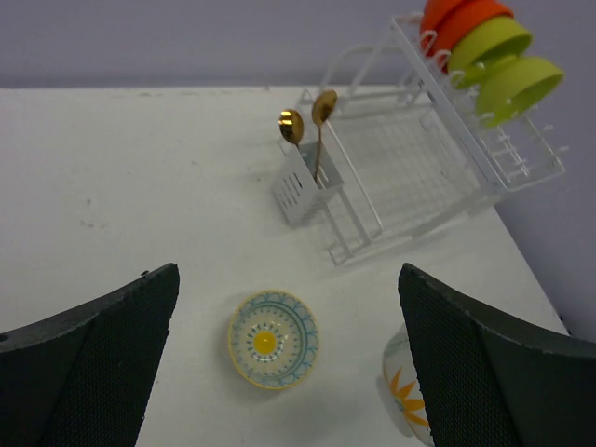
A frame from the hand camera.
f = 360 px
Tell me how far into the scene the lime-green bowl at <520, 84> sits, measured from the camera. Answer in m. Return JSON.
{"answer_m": 0.443}

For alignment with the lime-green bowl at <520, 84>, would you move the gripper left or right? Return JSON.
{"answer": "right"}

